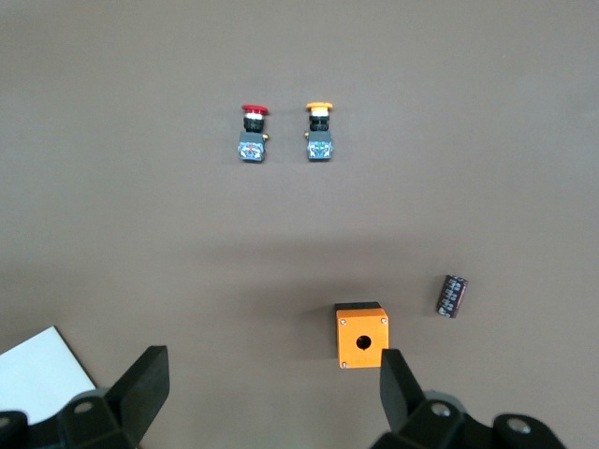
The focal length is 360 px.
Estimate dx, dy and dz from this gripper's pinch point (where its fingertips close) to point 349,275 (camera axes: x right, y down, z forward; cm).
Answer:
(8.7, 1.9, 41.4)

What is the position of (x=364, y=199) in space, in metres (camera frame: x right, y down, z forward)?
(0.097, -0.041, 0.561)

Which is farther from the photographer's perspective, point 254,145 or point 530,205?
point 530,205

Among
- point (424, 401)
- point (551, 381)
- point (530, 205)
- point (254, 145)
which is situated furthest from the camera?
point (551, 381)

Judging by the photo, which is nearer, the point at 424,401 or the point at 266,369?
the point at 424,401

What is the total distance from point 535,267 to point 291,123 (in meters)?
0.450

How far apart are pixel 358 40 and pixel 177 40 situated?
0.267m

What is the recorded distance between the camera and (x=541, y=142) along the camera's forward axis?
1.800 ft

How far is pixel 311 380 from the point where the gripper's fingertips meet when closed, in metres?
0.481

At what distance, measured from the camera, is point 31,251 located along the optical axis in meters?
0.572

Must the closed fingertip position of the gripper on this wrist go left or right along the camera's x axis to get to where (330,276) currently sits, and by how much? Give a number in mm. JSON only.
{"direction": "right", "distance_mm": 57}

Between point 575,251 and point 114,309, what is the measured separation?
74.6 centimetres

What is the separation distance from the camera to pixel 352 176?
557 mm

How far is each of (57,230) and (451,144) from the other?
629mm

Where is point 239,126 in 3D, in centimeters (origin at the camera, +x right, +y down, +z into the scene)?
(-9.5, -15.0, 54.6)

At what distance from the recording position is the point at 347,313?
540 millimetres

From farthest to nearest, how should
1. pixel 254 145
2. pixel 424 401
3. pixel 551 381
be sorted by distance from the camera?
pixel 551 381 → pixel 254 145 → pixel 424 401

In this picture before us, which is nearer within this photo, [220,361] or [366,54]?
[366,54]

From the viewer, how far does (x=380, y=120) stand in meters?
0.545

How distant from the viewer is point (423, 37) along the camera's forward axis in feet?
1.734

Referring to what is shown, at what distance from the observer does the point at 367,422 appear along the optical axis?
0.612 metres

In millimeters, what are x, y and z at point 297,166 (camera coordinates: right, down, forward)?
(-7, -92, 554)

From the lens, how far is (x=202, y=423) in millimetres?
612

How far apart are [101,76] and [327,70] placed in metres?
0.336

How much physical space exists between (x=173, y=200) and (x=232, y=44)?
250 mm

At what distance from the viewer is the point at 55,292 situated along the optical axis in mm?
581

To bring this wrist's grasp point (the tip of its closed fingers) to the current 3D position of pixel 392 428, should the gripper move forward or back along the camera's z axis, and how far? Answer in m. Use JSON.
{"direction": "back", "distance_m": 0.033}
